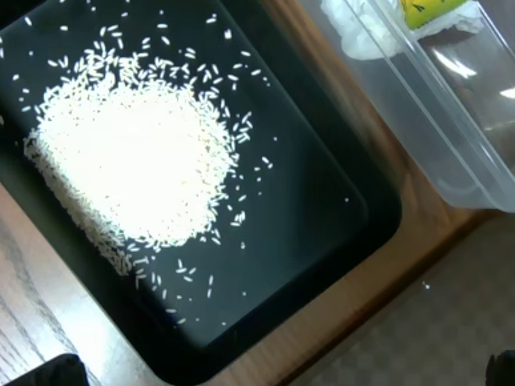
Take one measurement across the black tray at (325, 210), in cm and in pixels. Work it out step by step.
Real size ≈ 20.4 cm
Opposite edges: (32, 219), (273, 25)
Size in pixels = √((273 - 32)² + (219 - 25)²) = 309 px
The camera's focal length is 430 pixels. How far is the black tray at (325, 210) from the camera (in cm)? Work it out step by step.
Distance = focal length × real size / size in pixels = 430 × 20.4 / 309 = 28.4 cm
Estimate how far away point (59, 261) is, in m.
0.285
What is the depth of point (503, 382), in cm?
9.1
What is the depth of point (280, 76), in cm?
30.2
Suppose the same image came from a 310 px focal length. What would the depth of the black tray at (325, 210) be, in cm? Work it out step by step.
Distance = focal length × real size / size in pixels = 310 × 20.4 / 309 = 20.5 cm
